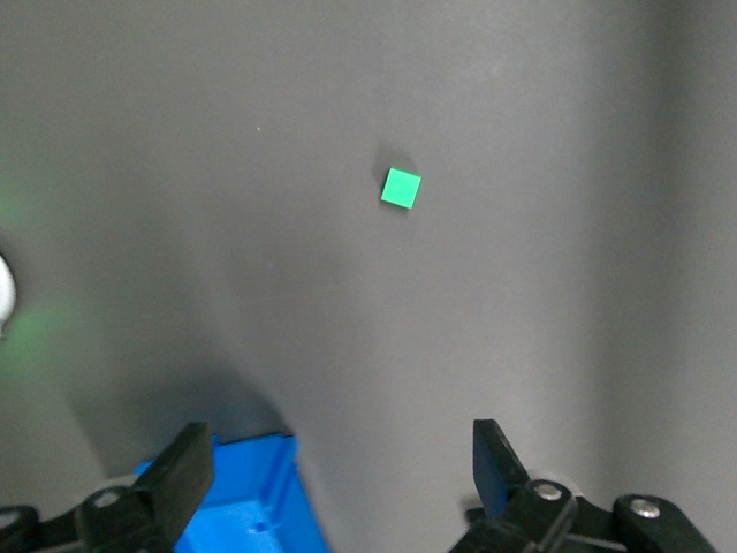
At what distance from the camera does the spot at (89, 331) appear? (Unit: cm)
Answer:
60 cm.
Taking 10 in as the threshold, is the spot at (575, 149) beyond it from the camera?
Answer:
Yes.
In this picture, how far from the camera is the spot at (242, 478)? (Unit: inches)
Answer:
21 in.
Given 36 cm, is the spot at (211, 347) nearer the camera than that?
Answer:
No.
